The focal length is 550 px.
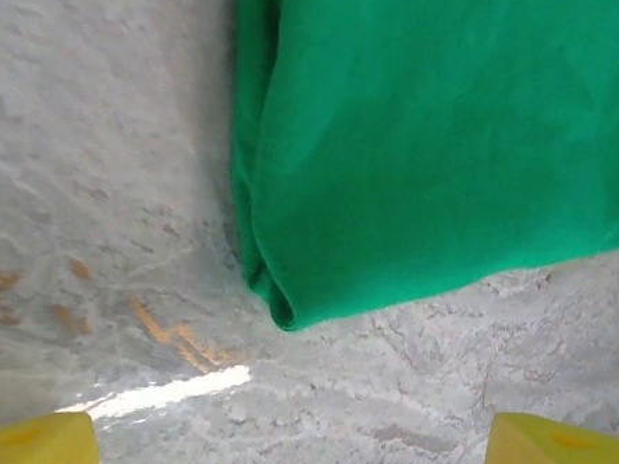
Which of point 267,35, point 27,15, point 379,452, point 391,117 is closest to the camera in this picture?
point 27,15

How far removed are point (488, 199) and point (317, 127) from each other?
0.204ft

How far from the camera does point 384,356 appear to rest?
159mm

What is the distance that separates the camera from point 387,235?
0.14 m

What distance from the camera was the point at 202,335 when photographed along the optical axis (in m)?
0.12

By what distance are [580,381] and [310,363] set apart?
17.2 centimetres

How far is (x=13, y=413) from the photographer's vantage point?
9.3 cm

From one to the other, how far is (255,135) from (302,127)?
0.040 ft

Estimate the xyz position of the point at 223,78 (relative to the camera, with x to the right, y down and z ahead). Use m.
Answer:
(-0.018, -0.032, 0.113)

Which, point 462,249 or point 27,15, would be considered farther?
point 462,249

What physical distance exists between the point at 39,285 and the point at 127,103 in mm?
37

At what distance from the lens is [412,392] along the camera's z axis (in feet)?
0.56

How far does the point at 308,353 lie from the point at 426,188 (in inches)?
2.08

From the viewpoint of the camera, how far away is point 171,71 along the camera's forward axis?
0.345 feet

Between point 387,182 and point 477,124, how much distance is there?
0.04 meters

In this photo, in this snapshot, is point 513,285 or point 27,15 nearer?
point 27,15

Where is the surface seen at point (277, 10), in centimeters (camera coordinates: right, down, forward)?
(-0.7, -4.6, 11.2)

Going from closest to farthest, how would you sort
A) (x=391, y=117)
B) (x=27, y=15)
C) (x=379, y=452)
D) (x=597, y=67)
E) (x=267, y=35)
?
(x=27, y=15)
(x=267, y=35)
(x=391, y=117)
(x=379, y=452)
(x=597, y=67)

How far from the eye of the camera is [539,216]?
17.2 centimetres

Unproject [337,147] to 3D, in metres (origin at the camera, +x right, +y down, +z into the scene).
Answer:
(0.006, -0.020, 0.128)

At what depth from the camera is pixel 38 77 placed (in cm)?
9.0

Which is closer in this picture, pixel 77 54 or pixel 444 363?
pixel 77 54

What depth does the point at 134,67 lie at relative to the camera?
0.329 feet
